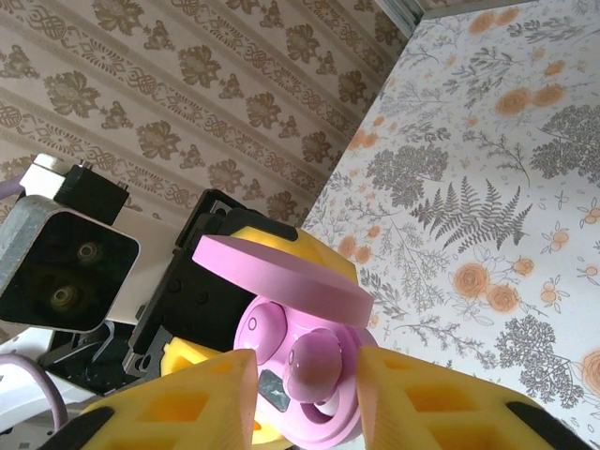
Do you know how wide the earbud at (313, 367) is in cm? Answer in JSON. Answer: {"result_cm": 1.4}
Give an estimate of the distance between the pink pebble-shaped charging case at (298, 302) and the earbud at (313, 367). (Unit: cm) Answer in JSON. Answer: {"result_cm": 2.7}
